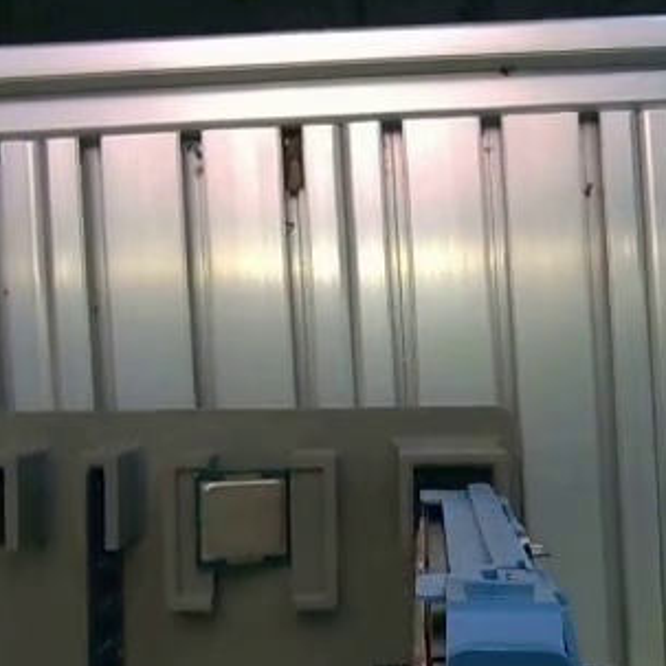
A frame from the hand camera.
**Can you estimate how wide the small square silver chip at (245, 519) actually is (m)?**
0.033

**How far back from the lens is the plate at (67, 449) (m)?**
0.336

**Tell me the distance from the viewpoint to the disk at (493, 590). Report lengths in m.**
0.146

